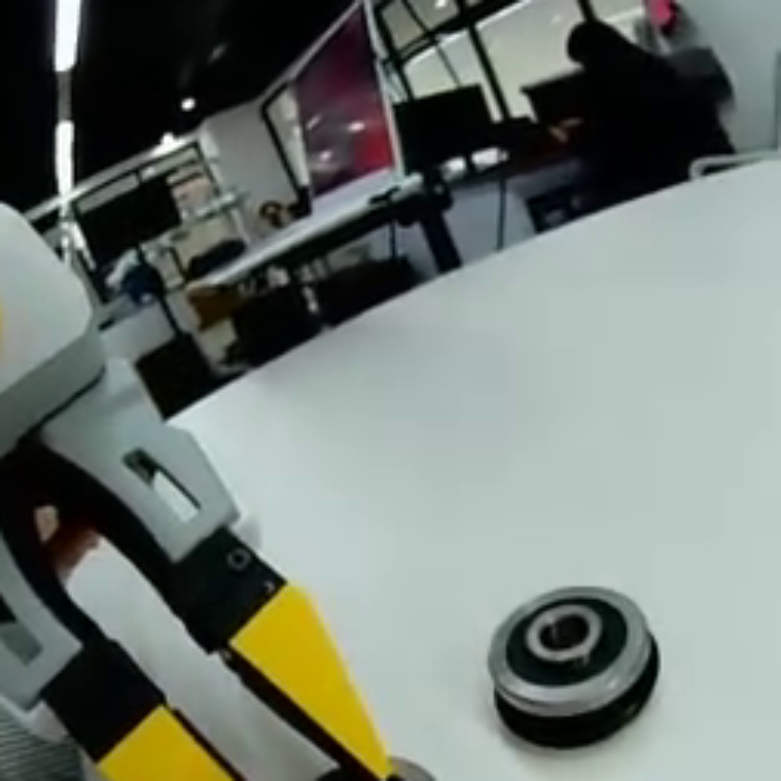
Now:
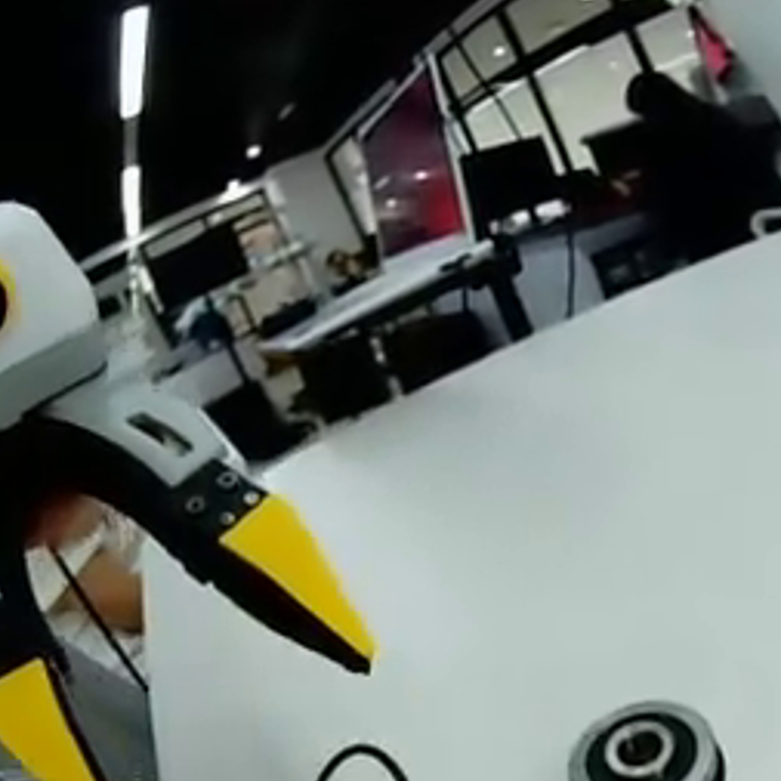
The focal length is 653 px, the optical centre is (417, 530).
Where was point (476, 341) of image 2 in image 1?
[406, 276]
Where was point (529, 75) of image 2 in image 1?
[470, 27]
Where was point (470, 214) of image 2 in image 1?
[402, 156]
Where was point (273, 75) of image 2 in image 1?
[205, 20]
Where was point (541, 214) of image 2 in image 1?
[477, 162]
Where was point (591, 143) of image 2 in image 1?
[530, 93]
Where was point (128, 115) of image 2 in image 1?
[62, 69]
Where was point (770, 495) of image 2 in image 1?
[698, 404]
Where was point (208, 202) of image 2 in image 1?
[141, 156]
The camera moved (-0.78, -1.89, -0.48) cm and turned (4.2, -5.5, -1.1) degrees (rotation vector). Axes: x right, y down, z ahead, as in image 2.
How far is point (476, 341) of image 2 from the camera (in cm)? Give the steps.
In image 1: (406, 276)
Lens distortion: too large to triangulate
Depth ≈ 215.3 cm
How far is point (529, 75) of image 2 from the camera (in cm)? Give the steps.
In image 1: (470, 27)
Lens distortion: too large to triangulate
Depth ≈ 306.5 cm
